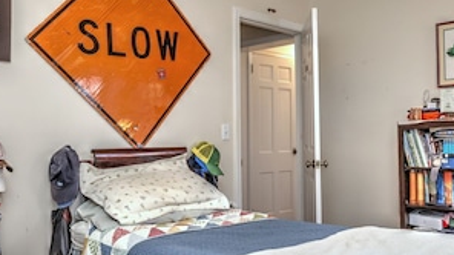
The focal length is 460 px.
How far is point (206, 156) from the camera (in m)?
3.189
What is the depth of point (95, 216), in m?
2.496
